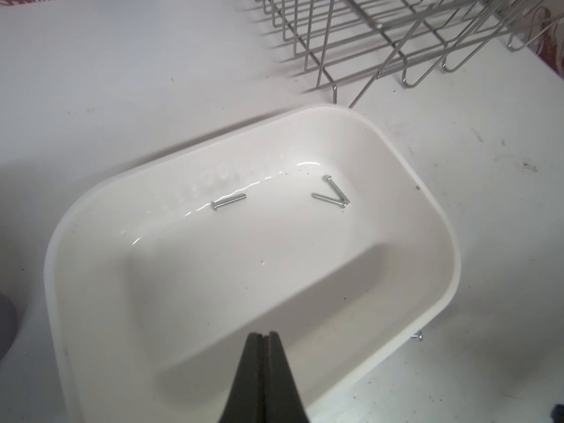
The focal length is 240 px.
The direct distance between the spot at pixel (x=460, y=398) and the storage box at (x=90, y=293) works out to 0.286 m.
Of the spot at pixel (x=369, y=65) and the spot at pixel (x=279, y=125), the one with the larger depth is the spot at pixel (x=369, y=65).
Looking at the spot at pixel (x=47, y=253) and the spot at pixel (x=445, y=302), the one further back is the spot at pixel (x=445, y=302).
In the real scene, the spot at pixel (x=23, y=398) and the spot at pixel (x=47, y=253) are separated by 0.107 m, point to point.
